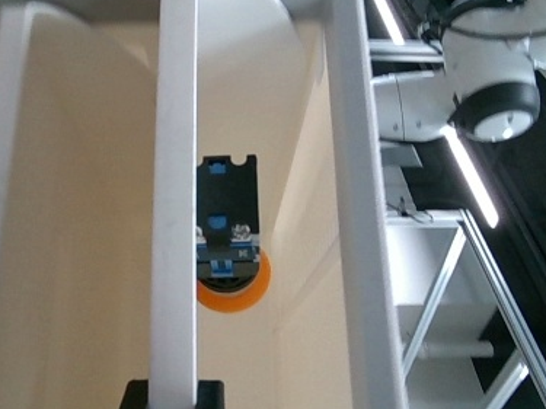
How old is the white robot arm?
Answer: Can't tell from the photo.
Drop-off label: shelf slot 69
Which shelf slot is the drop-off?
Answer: Slot 69.
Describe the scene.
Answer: A black device with blue parts and a round orange piece at one end sits against a pale surface, seen between light grey bars. At the right are part of a white robot arm, a metal frame and bright strip lights against a dark background.
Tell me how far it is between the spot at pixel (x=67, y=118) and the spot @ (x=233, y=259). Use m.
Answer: 0.101
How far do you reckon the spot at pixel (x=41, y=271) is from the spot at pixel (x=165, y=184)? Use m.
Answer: 0.089
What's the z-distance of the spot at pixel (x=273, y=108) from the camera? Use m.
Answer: 0.269
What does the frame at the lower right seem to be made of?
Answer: Metal, probably aluminium.
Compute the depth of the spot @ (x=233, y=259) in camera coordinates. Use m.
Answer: 0.245
